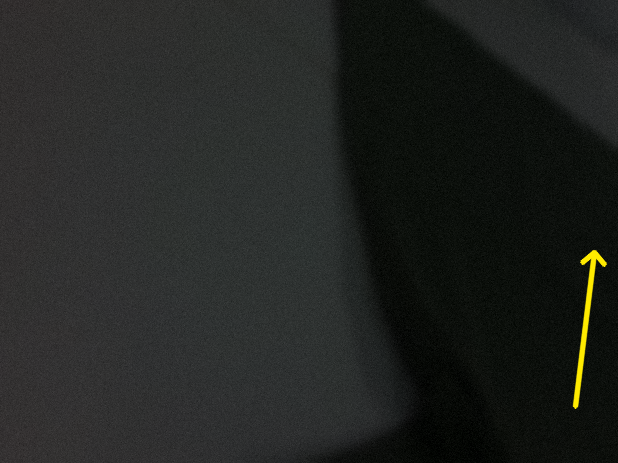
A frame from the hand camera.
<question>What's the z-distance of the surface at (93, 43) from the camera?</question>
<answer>About 30.1cm.</answer>
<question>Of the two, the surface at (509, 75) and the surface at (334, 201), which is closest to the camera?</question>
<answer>The surface at (334, 201).</answer>
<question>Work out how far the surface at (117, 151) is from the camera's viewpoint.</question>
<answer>About 26.8cm.</answer>
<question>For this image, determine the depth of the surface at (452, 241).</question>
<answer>About 38.5cm.</answer>
